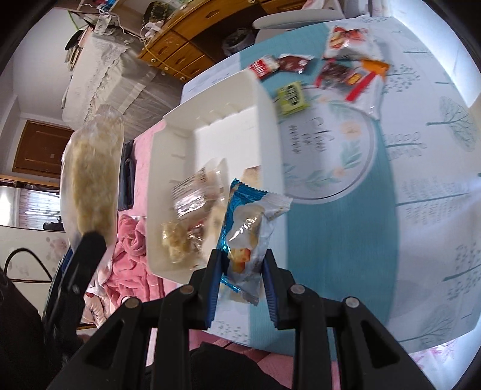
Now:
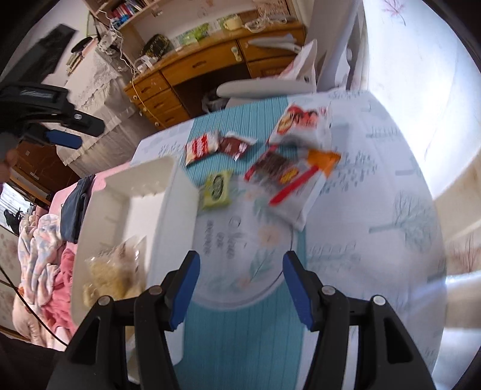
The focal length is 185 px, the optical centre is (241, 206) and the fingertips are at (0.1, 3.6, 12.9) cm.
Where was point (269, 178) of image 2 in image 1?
[338, 81]
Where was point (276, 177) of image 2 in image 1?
[343, 80]
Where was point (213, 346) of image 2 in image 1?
[325, 240]
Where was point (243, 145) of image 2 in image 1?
[302, 60]
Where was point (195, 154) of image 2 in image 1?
[258, 75]
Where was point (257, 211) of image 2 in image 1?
[334, 110]
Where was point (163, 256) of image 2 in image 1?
[267, 156]
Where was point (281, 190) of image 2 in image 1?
[353, 89]
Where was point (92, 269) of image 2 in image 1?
[169, 206]
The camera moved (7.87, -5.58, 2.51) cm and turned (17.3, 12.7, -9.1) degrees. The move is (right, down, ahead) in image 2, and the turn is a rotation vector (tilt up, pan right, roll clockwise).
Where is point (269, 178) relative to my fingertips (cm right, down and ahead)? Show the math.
Same point in image 1: (338, 81)
Lens distortion: too large to triangulate
Depth by eye ≈ 25.0 cm
Right of the camera ≈ 3.9 cm
Down from the camera ≈ -4.0 cm
Offset = (right, down, depth) − fingertips = (3.9, -4.0, 25.0) − (0.1, 3.6, 12.9) = (3.8, -7.6, 12.1) cm
Between the fingers? no
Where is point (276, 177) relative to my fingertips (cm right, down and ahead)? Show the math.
Same point in image 1: (343, 80)
Lens distortion: too large to triangulate
Depth by eye ≈ 24.6 cm
Right of the camera ≈ 4.7 cm
Down from the camera ≈ -4.0 cm
Offset = (right, down, depth) − fingertips = (4.7, -4.0, 24.6) − (0.1, 3.6, 12.9) = (4.6, -7.6, 11.7) cm
Between the fingers? no
